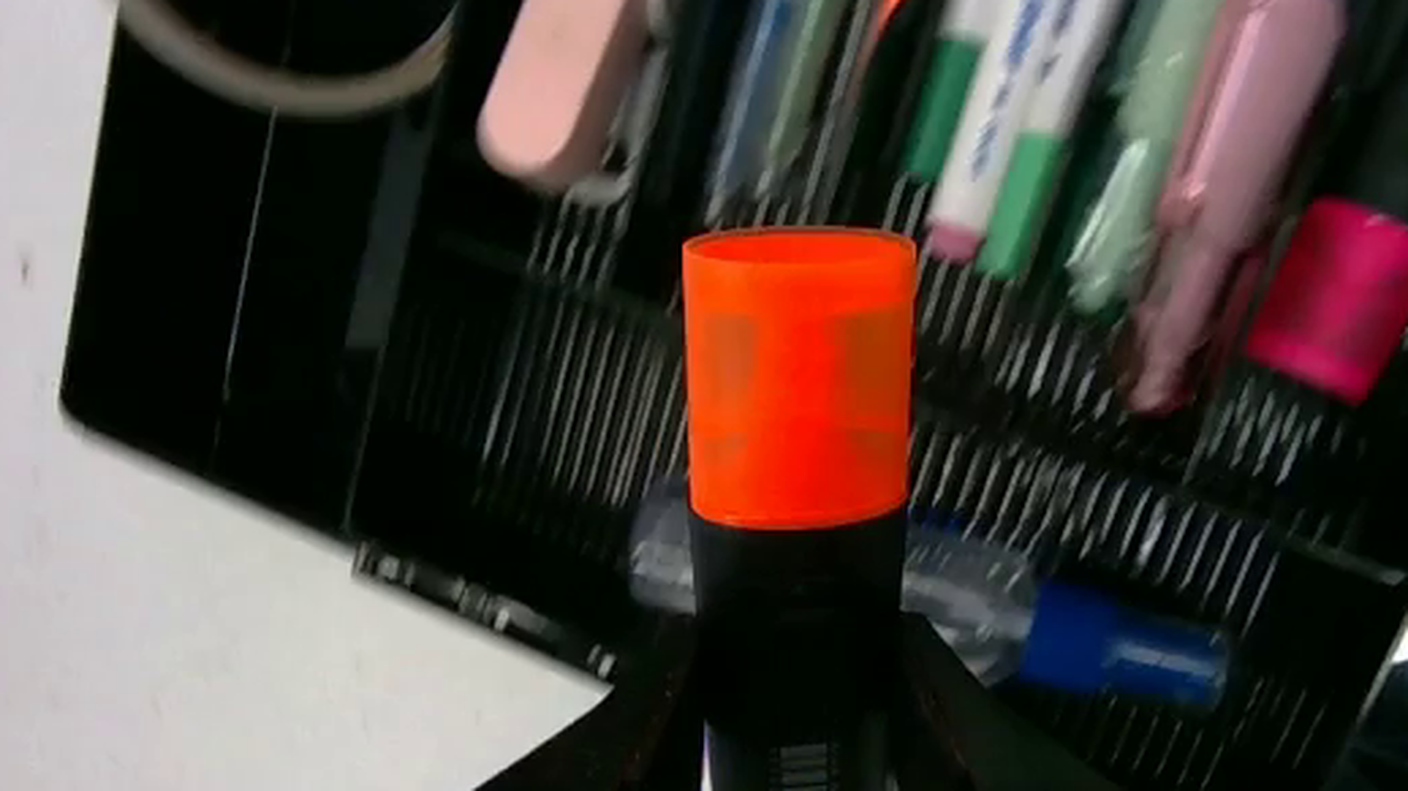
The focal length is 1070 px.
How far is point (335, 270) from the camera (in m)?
0.289
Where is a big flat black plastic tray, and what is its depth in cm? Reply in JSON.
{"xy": [210, 300], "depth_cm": 28.5}
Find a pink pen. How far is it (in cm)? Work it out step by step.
Pixel: (1235, 178)
Edge pixels: (1169, 175), (1277, 211)
Span in the image = √((1277 - 1169)² + (211 - 175)²) = 114 px
Actual span ≈ 2.3 cm
Distance = focal length · actual span / span in the image = 1070 · 2.3 / 114 = 21.6 cm
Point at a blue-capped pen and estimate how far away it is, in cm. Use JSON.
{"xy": [1096, 642], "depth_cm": 21.9}
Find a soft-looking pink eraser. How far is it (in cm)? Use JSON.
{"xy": [574, 47], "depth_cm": 22.3}
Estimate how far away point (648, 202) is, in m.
0.249
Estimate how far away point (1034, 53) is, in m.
0.220
